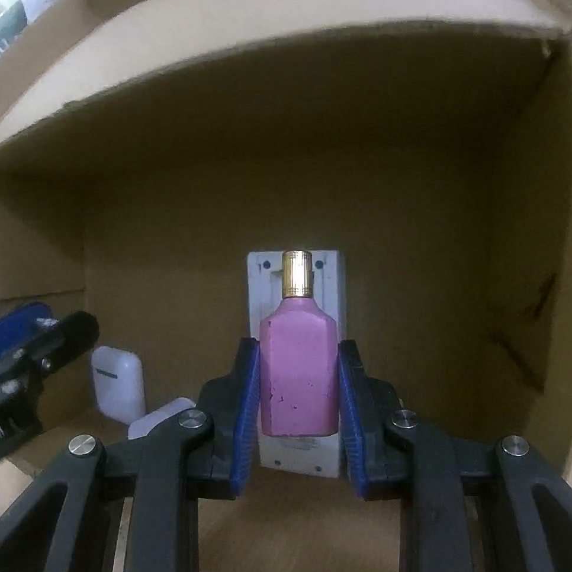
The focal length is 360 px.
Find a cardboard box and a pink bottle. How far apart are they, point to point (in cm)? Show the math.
Cardboard box: pixel (392, 23), depth ≈ 7.1 cm
Pink bottle: pixel (297, 336), depth ≈ 10.8 cm
Offset in the image plane ≈ 8.2 cm
Depth offset = 10.8 − 7.1 = 3.7 cm
Total distance = √(offset in the image plane² + depth offset²) = √(8.2² + 3.7²) = 9.0 cm
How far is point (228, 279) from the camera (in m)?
0.20
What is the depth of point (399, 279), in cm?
17.1
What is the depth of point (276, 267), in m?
0.17
